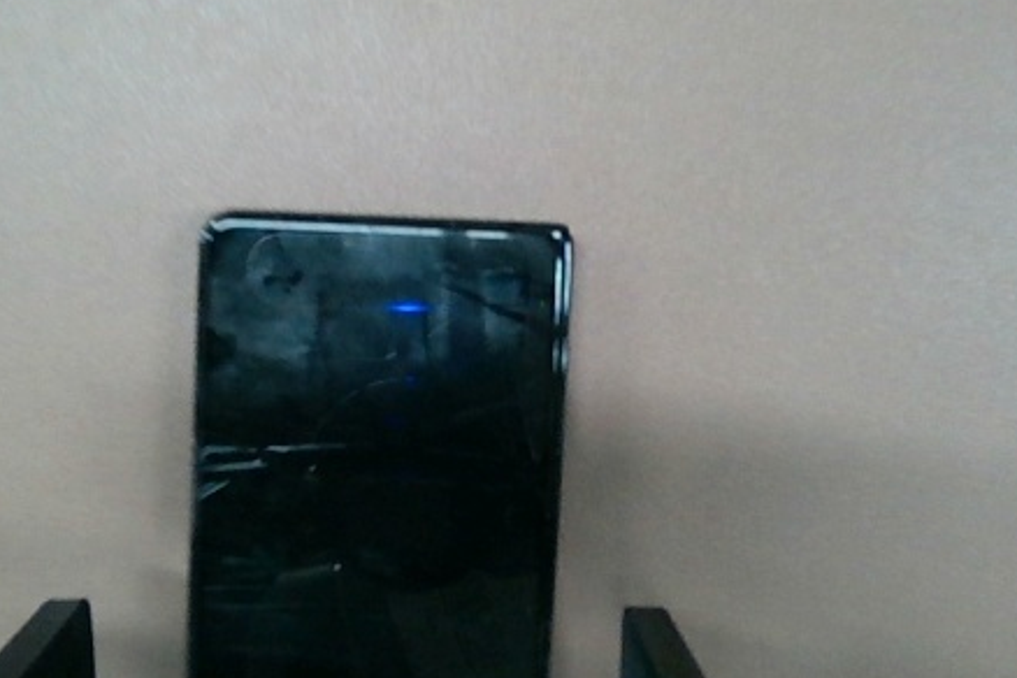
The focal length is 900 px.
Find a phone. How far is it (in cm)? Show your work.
Location: (381, 407)
Edges: (193, 533), (555, 545)
Span in the image = √((555 − 193)² + (545 − 533)²) = 362 px
True span ≈ 7.1 cm
Distance = focal length × true span / span in the image = 900 × 7.1 / 362 = 17.7 cm
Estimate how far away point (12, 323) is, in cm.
18.4
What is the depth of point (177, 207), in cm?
18.3
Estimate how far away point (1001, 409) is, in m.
0.187
